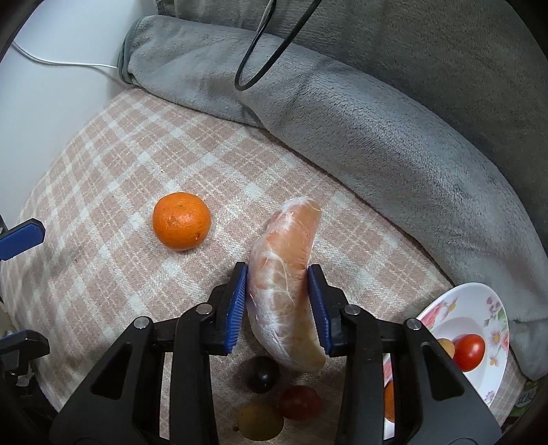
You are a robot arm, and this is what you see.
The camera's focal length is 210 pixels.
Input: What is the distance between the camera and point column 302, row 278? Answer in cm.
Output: Roughly 11.0 cm
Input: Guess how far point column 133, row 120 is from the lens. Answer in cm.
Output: Roughly 17.6 cm
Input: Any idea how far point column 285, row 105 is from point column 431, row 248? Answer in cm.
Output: Roughly 14.5 cm
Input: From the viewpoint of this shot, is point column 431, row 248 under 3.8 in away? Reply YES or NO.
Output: NO
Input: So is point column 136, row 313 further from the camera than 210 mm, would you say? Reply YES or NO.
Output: NO
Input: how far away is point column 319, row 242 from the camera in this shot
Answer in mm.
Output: Roughly 135 mm
